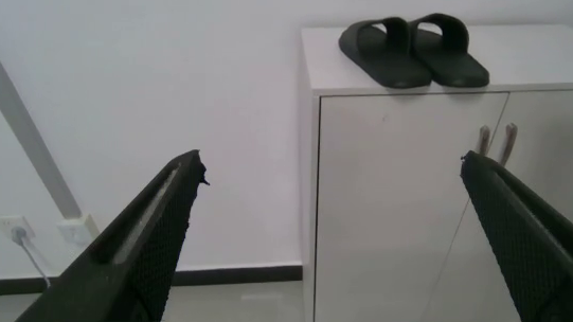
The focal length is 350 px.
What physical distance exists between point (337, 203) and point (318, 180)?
0.133ft

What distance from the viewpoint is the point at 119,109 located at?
0.529 m

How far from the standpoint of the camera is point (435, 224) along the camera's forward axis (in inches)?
16.16

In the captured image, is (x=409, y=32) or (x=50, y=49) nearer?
(x=409, y=32)

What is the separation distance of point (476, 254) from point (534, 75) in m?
0.244

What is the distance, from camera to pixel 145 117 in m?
0.536

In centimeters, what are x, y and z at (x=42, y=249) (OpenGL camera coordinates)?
(-46.9, -17.1, -67.9)

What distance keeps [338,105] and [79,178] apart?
1.606 ft

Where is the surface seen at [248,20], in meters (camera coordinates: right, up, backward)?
(-0.050, 0.186, -0.468)

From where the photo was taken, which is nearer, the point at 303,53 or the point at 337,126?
the point at 337,126

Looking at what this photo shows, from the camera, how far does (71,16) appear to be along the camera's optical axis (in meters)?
0.460

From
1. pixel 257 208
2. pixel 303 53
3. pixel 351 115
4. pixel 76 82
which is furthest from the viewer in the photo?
pixel 257 208

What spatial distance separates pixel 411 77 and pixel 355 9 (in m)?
0.216

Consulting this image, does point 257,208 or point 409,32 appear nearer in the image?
point 409,32

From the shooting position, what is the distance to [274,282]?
0.752 meters

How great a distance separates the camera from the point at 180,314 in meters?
0.708

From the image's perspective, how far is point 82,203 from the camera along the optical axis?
2.034ft

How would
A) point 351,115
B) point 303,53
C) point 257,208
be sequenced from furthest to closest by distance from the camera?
1. point 257,208
2. point 303,53
3. point 351,115

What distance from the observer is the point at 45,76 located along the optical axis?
500 millimetres

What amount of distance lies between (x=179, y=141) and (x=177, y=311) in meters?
0.378

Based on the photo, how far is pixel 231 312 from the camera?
0.707 metres

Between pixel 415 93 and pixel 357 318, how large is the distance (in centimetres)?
39.6

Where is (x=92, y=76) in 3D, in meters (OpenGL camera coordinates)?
(-0.271, 0.118, -0.501)
